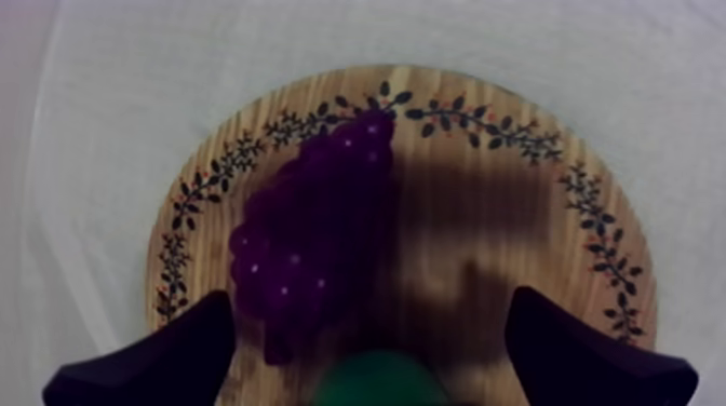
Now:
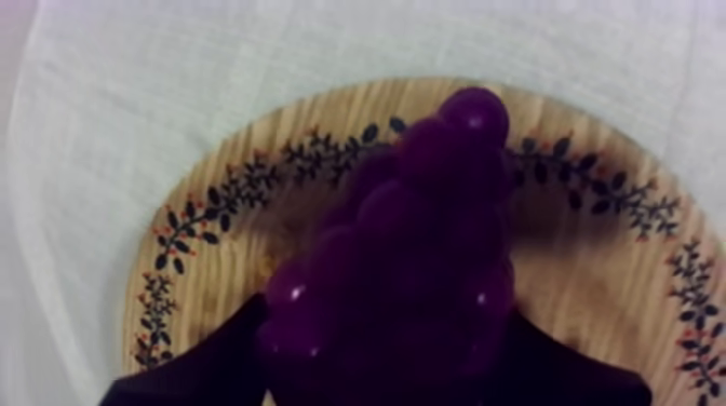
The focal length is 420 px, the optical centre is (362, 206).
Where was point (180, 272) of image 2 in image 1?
[192, 229]
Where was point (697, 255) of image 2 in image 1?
[584, 174]
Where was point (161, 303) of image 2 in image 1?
[177, 257]
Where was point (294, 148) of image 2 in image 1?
[271, 125]
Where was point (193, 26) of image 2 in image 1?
[189, 45]
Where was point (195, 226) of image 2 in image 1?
[202, 191]
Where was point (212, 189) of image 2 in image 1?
[214, 161]
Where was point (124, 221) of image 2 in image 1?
[143, 201]
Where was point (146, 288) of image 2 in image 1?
[165, 247]
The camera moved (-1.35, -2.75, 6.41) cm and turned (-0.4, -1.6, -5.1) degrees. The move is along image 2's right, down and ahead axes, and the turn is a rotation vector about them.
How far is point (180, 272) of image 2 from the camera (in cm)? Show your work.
In image 1: (192, 229)
Lens distortion: too large to triangulate
Estimated depth ≈ 18.1 cm
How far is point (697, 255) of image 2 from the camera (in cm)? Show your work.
In image 1: (584, 174)
Lens distortion: too large to triangulate
Estimated depth ≈ 12.8 cm
